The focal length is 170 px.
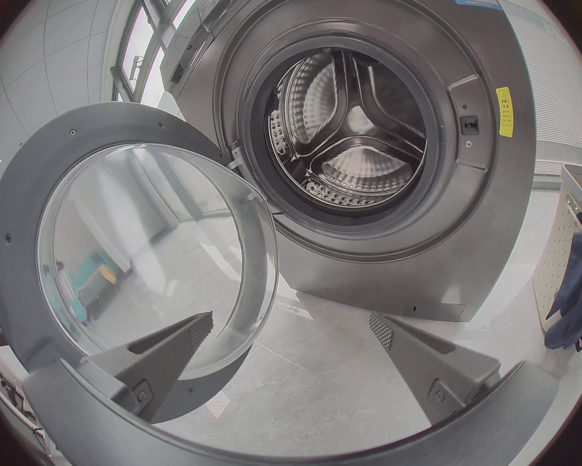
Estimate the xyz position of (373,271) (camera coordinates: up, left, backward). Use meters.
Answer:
(-0.081, -0.174, -0.334)

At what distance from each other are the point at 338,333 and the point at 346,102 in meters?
0.65

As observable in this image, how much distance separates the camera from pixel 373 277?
0.35 metres

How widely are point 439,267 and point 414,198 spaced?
14.8 centimetres

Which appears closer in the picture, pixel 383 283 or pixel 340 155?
pixel 383 283

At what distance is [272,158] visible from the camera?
13.46 inches

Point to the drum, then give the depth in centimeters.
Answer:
(345, 130), 43.3 centimeters

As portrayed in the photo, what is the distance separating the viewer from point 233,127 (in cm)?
27.9

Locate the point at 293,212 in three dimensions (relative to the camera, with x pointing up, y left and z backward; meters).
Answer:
(0.044, -0.006, -0.359)

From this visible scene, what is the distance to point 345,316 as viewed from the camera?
0.48m

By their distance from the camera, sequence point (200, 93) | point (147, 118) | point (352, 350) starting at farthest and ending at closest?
1. point (352, 350)
2. point (200, 93)
3. point (147, 118)

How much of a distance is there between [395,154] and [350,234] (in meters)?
0.30

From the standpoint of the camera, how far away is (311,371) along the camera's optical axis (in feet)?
1.26

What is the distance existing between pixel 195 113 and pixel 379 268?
50.9 cm

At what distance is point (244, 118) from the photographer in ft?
0.82

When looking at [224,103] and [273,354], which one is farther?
[273,354]

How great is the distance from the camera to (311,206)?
375 millimetres

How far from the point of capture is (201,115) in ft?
0.93
